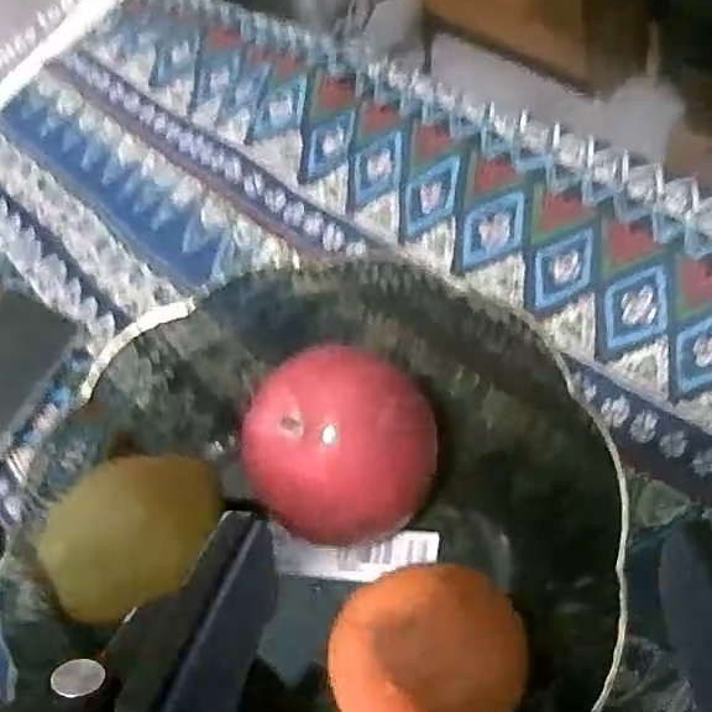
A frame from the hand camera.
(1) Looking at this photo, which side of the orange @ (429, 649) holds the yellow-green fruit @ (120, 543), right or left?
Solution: left
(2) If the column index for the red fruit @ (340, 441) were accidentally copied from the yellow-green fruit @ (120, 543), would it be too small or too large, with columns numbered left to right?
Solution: too small
